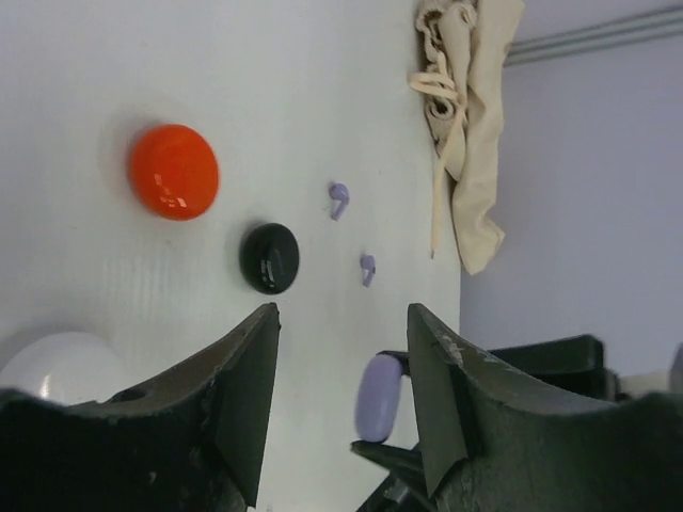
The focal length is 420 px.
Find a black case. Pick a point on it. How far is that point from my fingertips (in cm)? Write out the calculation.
Where the fingertips would meet: at (341, 309), depth ≈ 14.9 cm
Black case: at (269, 257), depth ≈ 27.0 cm
Ahead = object depth − fingertip depth = 27.0 − 14.9 = 12.1 cm
Right of the fingertips ≈ -4.9 cm
Down from the fingertips ≈ -1.8 cm
Distance = √(ahead² + right² + down²) = √(12.1² + (-4.9)² + (-1.8)²) = 13.2 cm
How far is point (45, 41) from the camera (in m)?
0.169
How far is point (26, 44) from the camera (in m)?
0.163
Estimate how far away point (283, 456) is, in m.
0.316
